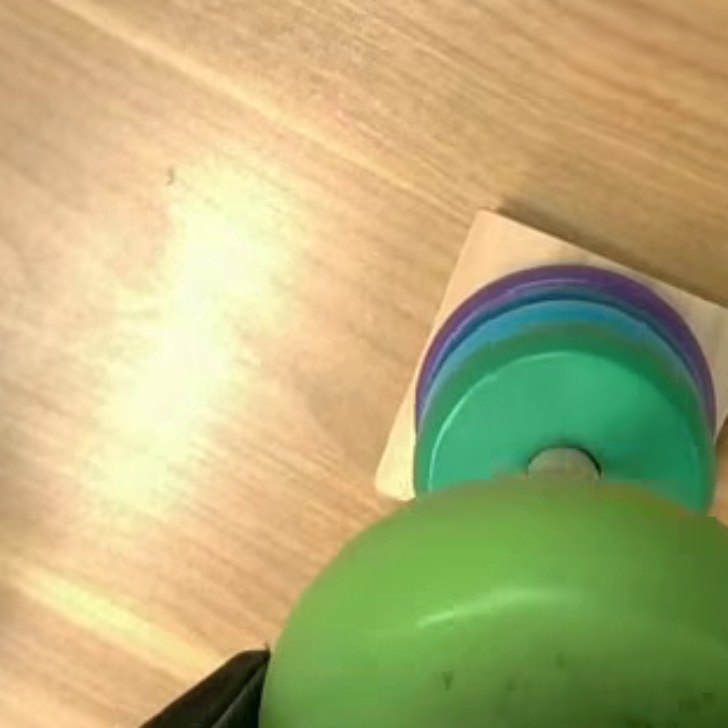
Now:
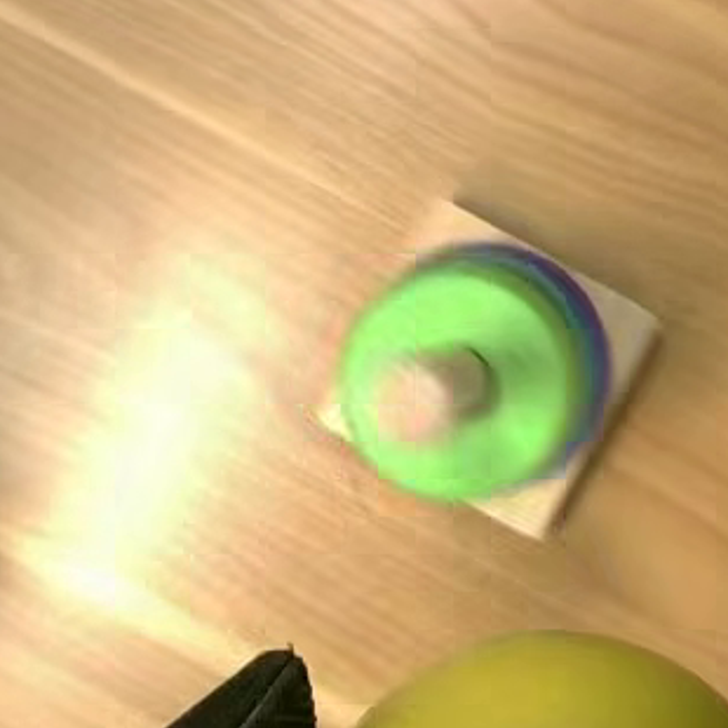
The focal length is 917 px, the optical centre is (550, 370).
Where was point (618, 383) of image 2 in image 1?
[719, 412]
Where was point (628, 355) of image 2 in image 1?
[727, 375]
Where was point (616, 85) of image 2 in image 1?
[724, 41]
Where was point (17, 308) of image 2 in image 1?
[14, 311]
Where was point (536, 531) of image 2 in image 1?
hidden
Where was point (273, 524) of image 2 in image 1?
[318, 559]
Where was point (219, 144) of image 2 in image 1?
[244, 115]
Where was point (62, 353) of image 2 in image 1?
[68, 363]
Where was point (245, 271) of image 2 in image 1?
[278, 267]
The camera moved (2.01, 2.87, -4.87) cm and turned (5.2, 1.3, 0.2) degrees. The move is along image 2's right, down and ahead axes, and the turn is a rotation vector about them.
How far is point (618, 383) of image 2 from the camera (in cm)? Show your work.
Match in image 1: (719, 412)
Lens distortion: small
Without the rotation = (719, 412) rotated by (-5.2, -1.3, -0.2) degrees = (699, 495)
Disparity in y = 495 − 383 = 112 px
Pixels from centre = 495 − 370 = 125 px
Depth = (focal length × move down − pixels from centre × move ahead) ÷ disparity = (917 × 2.87 − 125 × (-4.87)) ÷ 112 = (2631.79 − (-608.75)) ÷ 112 = 3240.54 ÷ 112 = 28.9 cm
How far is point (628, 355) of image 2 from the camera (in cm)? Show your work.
Match in image 1: (727, 375)
Lens distortion: small
Without the rotation = (727, 375) rotated by (-5.2, -1.3, -0.2) degrees = (706, 458)
Disparity in y = 458 − 355 = 103 px
Pixels from centre = 458 − 370 = 88 px
Depth = (focal length × move down − pixels from centre × move ahead) ÷ disparity = (917 × 2.87 − 88 × (-4.87)) ÷ 103 = (2631.79 − (-428.56)) ÷ 103 = 3060.35 ÷ 103 = 29.7 cm
